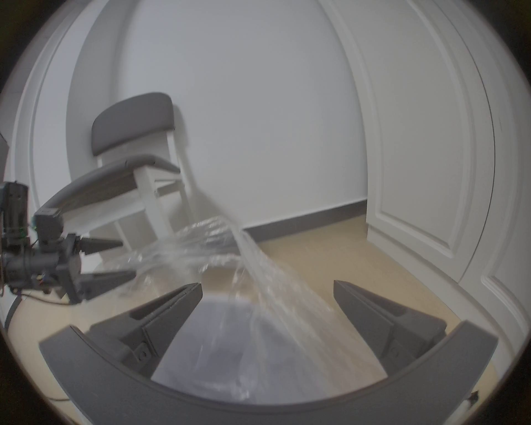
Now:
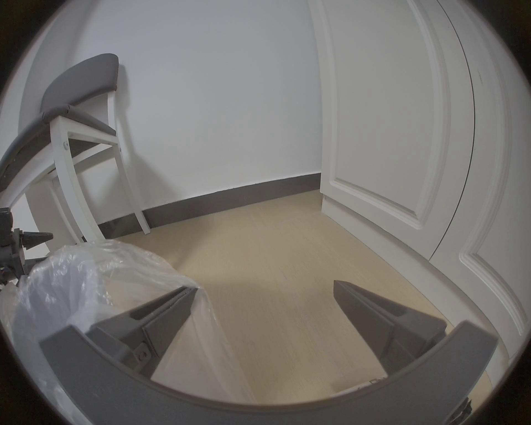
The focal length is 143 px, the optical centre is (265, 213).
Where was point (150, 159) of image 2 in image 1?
[211, 193]
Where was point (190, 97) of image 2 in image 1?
[246, 139]
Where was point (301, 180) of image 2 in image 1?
[346, 208]
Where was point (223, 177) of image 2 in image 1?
[277, 209]
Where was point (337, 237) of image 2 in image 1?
[382, 264]
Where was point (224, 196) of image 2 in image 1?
[278, 226]
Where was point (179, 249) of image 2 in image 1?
[241, 273]
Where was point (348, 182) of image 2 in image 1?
[392, 216]
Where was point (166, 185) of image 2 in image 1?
[226, 216]
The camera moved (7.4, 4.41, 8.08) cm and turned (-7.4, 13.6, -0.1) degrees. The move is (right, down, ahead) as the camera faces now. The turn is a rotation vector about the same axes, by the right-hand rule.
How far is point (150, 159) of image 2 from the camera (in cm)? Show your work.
Same point in image 1: (211, 193)
Lens distortion: too large to triangulate
Depth by eye ≈ 43.9 cm
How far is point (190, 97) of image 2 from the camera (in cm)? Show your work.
Same point in image 1: (246, 139)
Lens distortion: too large to triangulate
Depth by eye ≈ 39.3 cm
